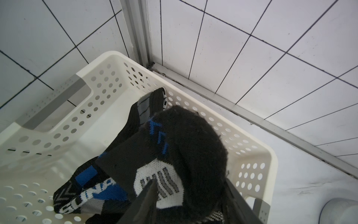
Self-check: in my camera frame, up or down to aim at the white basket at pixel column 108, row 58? up
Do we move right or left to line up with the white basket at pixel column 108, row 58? left
